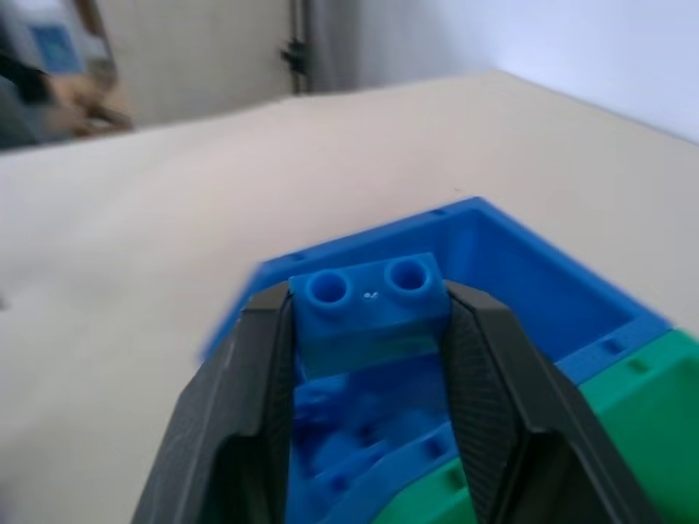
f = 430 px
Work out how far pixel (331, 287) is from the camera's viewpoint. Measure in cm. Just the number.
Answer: 9.2
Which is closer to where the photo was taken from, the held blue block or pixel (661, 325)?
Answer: held blue block
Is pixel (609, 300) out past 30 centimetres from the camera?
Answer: No.
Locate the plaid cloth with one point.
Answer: Not found.
